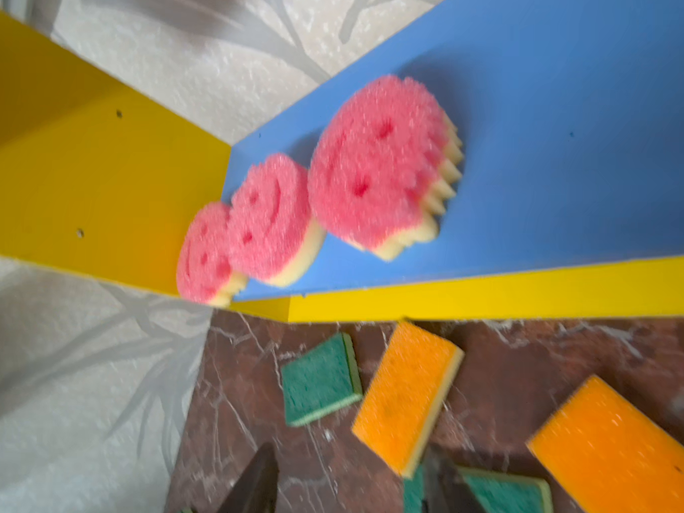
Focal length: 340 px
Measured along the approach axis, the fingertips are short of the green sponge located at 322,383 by 10 inches.
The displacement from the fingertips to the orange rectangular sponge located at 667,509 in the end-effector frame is 7 inches to the right, 5 inches down and 2 inches forward.
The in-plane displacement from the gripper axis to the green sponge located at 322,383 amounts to 1 inch to the left and 9 inches down.
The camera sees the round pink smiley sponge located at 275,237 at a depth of 10 inches.
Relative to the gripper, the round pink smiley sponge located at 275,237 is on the left.
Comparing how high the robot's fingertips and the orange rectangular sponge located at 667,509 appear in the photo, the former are higher.
